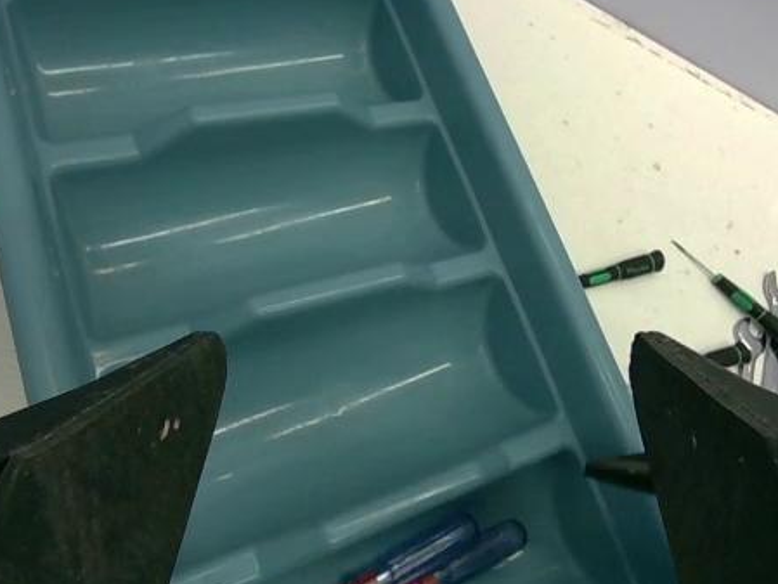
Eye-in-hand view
Q: In a left-right flipped copy of this picture, which side would the thin black-handled screwdriver at (648, 262) be on relative to the blue-and-red screwdriver at (434, 548), right or left?
A: left
Q: If a loop walks image rows from top to bottom, which of the thin black-handled screwdriver at (648, 262) or the blue-and-red screwdriver at (434, 548) does it hit last?
A: the blue-and-red screwdriver
Q: So that the arms' paths don't cross, which object should the right-hand arm in the image handle, the thin black-handled screwdriver at (648, 262) or the blue-and-red screwdriver at (434, 548)?
A: the thin black-handled screwdriver
Q: Moving your eyes downward from the top of the picture, which do you hit first: the blue-and-red screwdriver at (434, 548) or the thin black-handled screwdriver at (648, 262)?
A: the thin black-handled screwdriver
